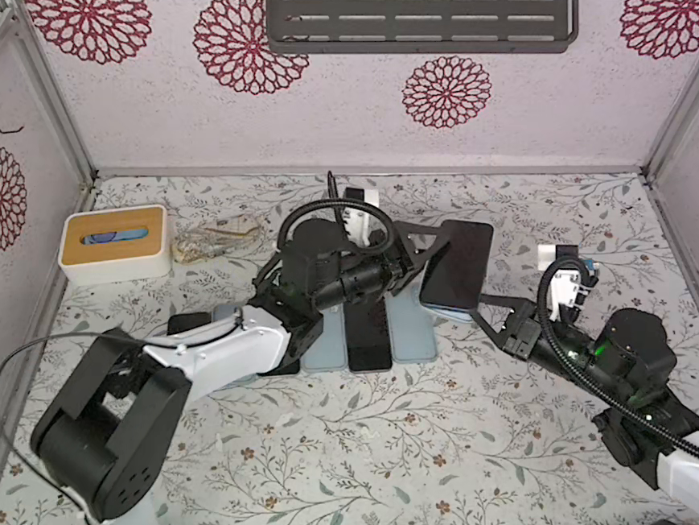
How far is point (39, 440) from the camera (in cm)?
48.9
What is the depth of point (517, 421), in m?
0.912
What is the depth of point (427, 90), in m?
1.143
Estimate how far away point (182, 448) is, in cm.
88.2
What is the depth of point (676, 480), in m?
0.564
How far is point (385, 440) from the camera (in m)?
0.888
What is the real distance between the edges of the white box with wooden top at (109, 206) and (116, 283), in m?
0.140
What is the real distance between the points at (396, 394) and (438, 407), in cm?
6.8
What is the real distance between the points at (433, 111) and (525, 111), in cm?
18.0
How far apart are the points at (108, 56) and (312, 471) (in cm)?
78.2
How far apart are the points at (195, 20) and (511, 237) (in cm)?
69.3
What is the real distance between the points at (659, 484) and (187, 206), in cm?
90.8
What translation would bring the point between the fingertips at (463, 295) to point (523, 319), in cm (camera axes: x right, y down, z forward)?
5.8, 2.2, -5.1
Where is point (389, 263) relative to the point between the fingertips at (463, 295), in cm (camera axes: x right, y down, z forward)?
-9.2, -4.0, -1.5
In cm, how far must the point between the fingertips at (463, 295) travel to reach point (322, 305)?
17.4
